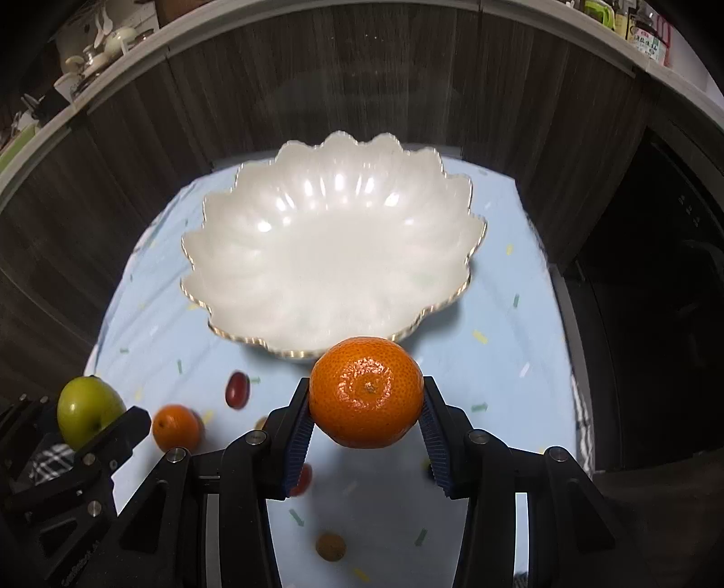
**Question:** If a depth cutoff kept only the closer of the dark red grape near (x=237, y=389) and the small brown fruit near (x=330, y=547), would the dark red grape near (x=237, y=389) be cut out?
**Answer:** Yes

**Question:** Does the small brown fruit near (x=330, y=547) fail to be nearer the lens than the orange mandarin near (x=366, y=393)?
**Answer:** Yes

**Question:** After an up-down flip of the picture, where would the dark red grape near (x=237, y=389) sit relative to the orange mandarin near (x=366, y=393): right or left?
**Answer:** Left

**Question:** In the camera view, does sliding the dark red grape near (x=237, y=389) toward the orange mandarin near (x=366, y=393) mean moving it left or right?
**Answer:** Right

